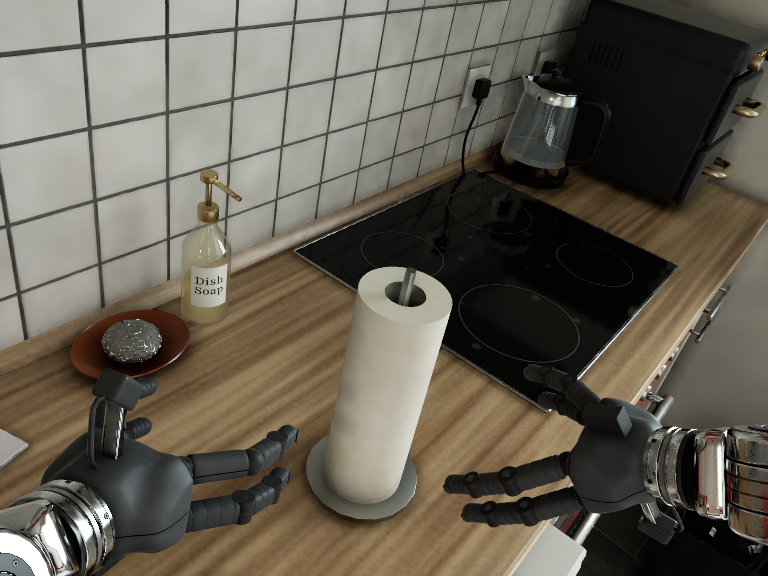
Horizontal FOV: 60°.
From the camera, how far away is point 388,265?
1141mm

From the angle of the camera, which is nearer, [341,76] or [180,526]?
[180,526]

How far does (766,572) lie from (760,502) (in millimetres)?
1436

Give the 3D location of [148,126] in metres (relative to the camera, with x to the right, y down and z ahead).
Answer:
(-0.287, -0.197, 0.814)

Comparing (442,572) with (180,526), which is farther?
(442,572)

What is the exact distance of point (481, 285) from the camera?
1.143m

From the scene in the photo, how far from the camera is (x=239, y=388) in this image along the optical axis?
0.852 metres

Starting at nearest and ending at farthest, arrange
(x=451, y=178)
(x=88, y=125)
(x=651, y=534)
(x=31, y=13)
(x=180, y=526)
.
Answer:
(x=180, y=526)
(x=651, y=534)
(x=31, y=13)
(x=88, y=125)
(x=451, y=178)

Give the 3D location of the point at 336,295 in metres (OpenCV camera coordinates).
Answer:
(-0.075, 0.012, 1.052)

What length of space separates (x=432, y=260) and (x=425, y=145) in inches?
12.48

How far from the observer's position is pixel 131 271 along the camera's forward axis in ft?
2.971

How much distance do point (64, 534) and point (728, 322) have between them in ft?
6.205

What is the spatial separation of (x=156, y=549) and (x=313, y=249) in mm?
759

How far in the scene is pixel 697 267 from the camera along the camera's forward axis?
4.438ft

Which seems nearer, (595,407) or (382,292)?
(595,407)

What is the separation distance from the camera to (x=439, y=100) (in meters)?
1.337

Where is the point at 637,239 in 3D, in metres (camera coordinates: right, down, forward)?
(0.535, -0.102, 1.408)

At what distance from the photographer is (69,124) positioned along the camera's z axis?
0.731 meters

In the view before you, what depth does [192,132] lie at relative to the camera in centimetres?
87.2

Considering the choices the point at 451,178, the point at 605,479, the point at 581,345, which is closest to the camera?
the point at 605,479

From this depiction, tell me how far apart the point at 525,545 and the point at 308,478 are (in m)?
0.251

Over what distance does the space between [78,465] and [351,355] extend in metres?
0.287

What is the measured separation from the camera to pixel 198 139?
2.908ft
